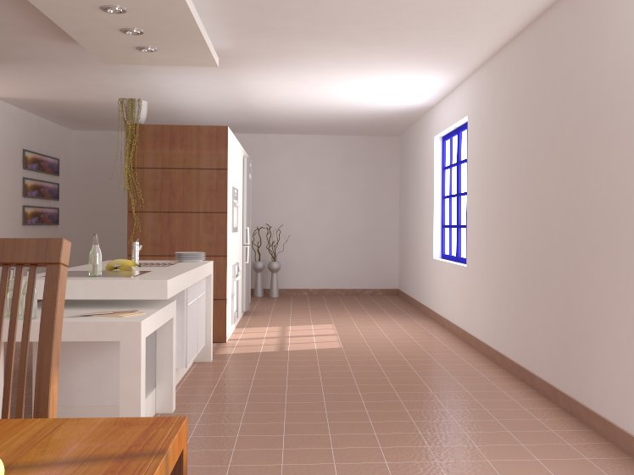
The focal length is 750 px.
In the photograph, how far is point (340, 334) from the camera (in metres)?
7.49

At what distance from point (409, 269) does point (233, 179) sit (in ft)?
12.5

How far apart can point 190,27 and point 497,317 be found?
320 cm

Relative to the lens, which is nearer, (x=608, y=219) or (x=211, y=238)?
(x=608, y=219)

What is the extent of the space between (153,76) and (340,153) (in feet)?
16.0

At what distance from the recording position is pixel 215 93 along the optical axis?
8135 millimetres

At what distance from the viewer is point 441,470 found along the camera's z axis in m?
3.34

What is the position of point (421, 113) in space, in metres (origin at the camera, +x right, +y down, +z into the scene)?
(1.31, -1.55, 9.34)

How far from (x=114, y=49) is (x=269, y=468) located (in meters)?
3.46

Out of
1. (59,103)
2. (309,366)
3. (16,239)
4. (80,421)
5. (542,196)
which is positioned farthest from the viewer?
(59,103)

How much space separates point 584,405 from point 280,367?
2413mm

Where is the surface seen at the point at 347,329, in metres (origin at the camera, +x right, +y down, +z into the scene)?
(0.32, 0.96, 7.86)

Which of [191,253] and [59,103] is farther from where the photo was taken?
[59,103]

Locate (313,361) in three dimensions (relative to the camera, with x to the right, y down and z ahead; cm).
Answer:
(-3, 99, 601)

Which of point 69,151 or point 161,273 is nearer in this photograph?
point 161,273

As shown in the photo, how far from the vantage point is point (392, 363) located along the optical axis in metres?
5.93

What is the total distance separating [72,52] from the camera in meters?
6.31

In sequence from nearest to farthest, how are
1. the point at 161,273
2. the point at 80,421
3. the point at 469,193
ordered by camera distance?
the point at 80,421, the point at 161,273, the point at 469,193

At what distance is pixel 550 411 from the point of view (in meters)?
4.39

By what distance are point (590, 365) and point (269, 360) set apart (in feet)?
9.15

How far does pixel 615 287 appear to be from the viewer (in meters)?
3.72

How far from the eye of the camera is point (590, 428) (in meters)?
4.01

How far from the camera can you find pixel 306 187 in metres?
11.7
